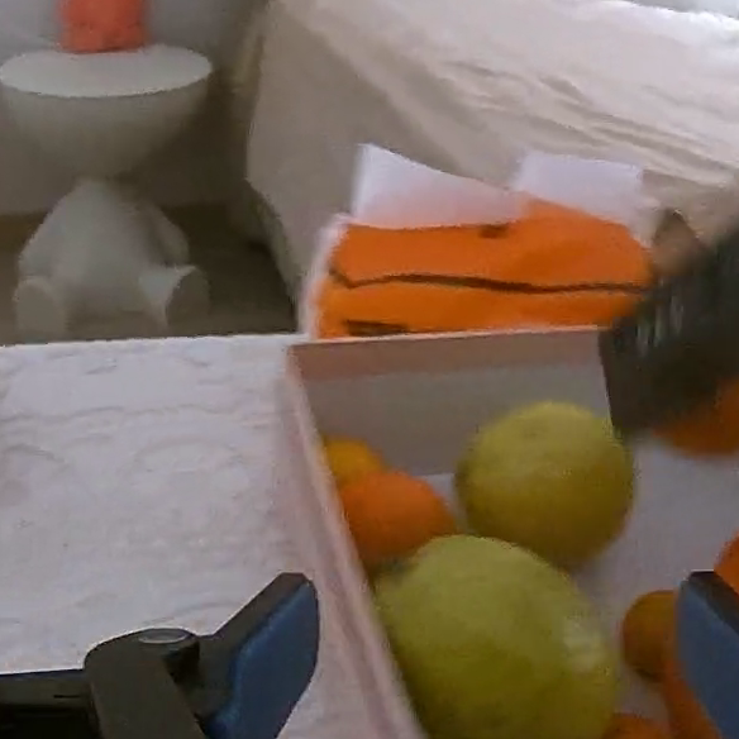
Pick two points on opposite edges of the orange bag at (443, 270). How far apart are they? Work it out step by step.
Real size ≈ 13.9 cm
Edges: (326, 276), (649, 261)
Size in the image = √((649 − 326)² + (276 − 261)²) = 323 px
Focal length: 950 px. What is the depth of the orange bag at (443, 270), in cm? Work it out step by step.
Distance from the camera = focal length × real size / size in the image = 950 × 13.9 / 323 = 40.9 cm
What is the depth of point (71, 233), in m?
1.38
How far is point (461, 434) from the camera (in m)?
0.37
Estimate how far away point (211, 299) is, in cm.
149.7
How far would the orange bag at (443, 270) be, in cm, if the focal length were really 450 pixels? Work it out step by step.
Distance from the camera = focal length × real size / size in the image = 450 × 13.9 / 323 = 19.4 cm
